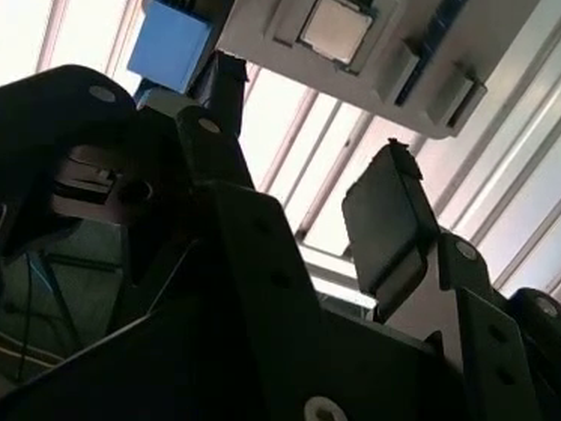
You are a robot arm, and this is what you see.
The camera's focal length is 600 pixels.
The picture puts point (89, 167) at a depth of 99 millimetres.
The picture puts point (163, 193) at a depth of 107 millimetres.
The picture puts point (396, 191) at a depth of 140 millimetres.
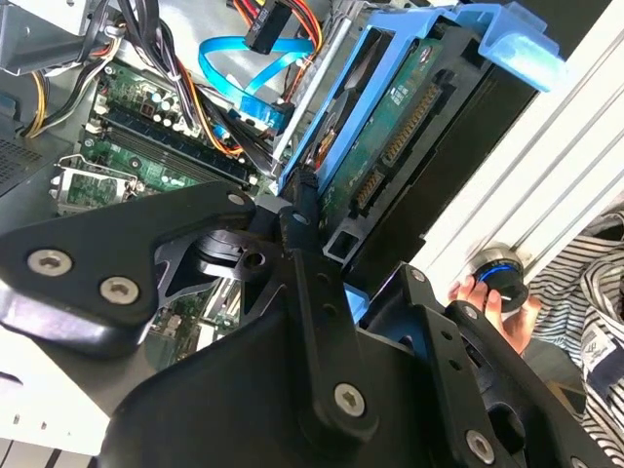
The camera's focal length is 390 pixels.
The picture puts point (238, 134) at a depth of 303 millimetres.
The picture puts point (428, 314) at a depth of 97 millimetres.
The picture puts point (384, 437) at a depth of 67 millimetres.
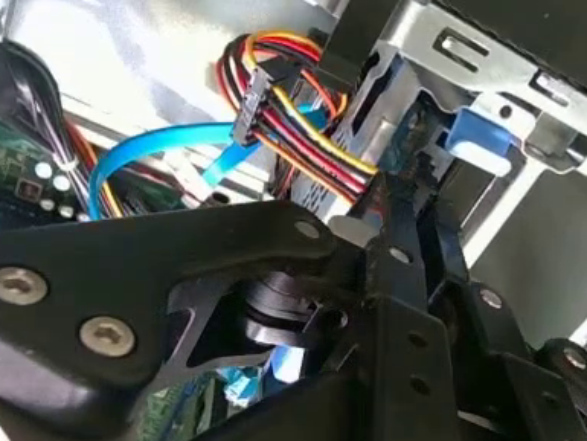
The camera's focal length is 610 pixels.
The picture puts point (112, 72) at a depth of 304 millimetres.
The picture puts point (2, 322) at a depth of 69 millimetres.
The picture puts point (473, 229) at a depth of 167 millimetres.
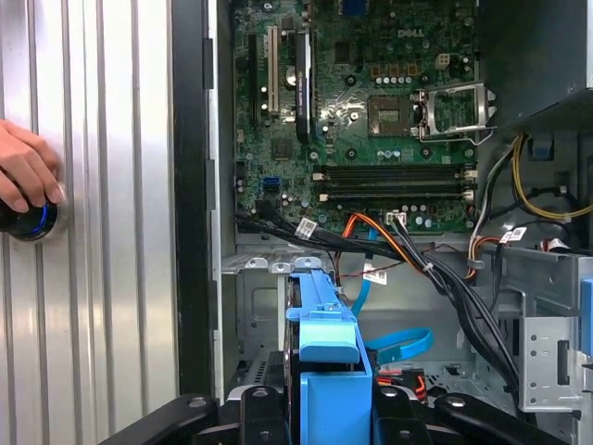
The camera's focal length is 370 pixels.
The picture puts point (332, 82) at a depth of 376 millimetres.
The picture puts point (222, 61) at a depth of 341 millimetres.
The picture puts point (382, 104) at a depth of 372 millimetres.
